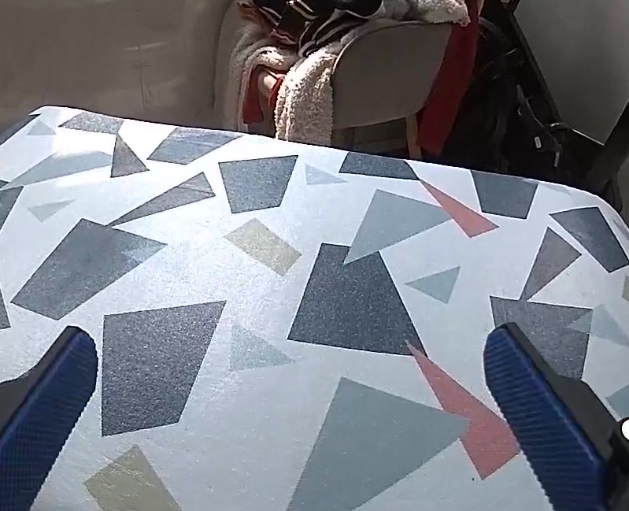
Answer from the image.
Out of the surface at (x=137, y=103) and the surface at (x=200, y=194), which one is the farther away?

The surface at (x=137, y=103).

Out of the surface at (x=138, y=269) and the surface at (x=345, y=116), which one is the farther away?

The surface at (x=345, y=116).

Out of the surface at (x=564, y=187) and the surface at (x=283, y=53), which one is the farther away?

The surface at (x=283, y=53).

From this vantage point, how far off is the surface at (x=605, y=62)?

44.2 inches.

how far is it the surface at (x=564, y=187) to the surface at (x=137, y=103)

46.8 inches.

